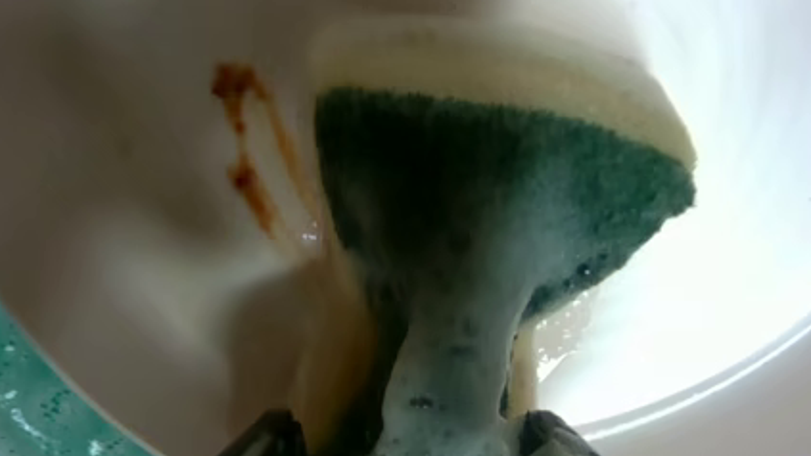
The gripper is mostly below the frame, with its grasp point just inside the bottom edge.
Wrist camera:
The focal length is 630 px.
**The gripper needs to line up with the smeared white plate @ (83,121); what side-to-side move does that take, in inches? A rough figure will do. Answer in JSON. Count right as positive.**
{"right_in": -2}

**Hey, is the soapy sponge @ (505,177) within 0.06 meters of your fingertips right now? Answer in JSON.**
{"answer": true}

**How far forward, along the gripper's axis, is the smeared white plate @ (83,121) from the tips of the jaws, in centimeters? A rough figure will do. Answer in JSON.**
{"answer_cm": 3}

